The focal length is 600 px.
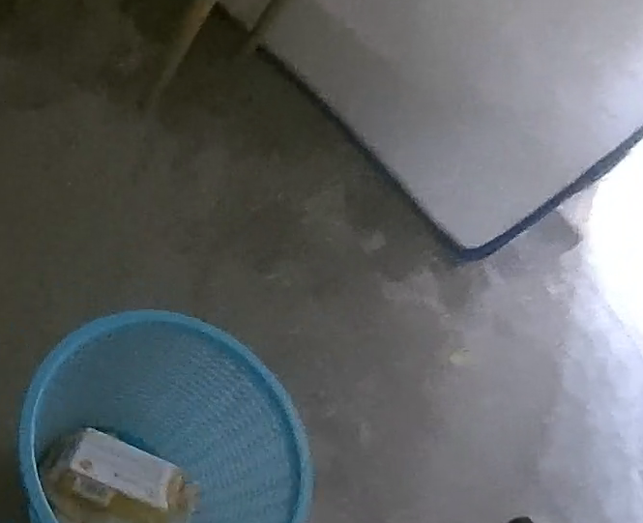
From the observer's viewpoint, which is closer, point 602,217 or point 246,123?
point 246,123

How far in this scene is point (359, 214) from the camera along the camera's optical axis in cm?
109.6

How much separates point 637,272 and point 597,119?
4.255ft

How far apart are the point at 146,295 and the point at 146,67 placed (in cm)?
48.2

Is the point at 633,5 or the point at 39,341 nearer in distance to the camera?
the point at 39,341

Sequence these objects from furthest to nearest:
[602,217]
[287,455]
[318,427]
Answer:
[602,217] → [318,427] → [287,455]

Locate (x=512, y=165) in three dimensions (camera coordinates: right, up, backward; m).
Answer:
(0.369, 0.192, -1.106)

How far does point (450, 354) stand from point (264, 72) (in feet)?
2.180

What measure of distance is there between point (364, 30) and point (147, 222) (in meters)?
0.598

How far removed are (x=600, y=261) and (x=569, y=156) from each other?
90.0 cm

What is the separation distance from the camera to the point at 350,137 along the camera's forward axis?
48.28 inches

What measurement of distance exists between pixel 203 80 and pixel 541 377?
2.932 ft

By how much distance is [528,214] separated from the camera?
1.135 m

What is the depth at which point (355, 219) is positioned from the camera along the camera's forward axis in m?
1.076

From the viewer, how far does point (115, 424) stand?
1.828 feet

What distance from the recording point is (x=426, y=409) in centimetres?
91.6

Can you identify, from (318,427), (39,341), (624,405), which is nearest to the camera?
(39,341)

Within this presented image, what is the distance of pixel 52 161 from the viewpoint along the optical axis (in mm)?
755

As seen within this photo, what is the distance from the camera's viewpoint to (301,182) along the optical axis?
3.430 ft

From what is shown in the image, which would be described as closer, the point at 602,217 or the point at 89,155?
the point at 89,155

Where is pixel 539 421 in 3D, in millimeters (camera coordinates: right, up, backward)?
(438, -298, -1101)

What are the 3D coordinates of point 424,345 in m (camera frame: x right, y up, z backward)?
(0.176, -0.138, -0.997)

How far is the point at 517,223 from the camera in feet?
3.785
